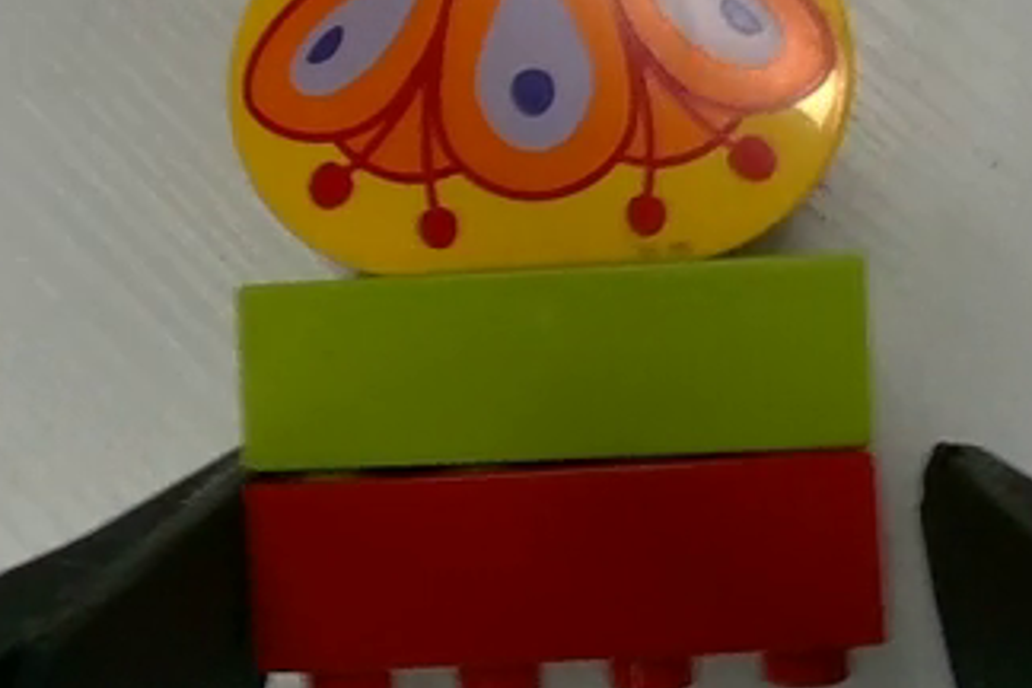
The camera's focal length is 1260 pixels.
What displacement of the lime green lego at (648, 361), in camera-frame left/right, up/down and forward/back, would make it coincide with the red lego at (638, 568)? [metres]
0.001 to the left, 0.020 down, 0.001 back
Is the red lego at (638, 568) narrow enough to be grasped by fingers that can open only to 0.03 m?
yes
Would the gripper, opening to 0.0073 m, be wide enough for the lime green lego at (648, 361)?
no
